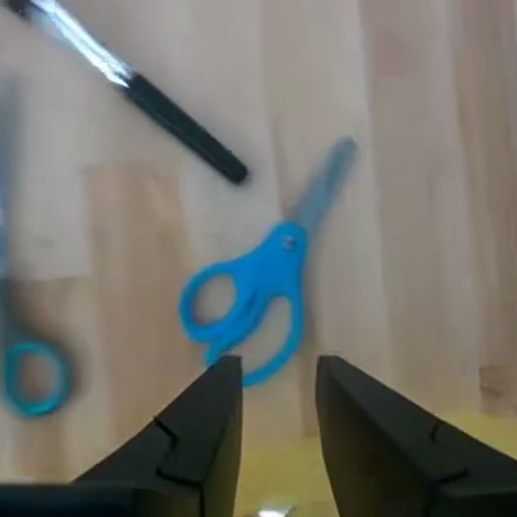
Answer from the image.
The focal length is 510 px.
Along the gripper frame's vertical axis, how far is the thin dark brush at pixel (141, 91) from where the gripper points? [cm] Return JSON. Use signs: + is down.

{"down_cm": -6.0}

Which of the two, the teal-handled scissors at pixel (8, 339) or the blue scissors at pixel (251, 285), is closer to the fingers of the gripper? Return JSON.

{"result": "blue scissors"}

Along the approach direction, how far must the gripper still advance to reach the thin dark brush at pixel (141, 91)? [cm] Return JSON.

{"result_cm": 13.6}

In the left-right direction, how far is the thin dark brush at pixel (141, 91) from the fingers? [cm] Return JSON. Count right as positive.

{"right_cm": -5.1}

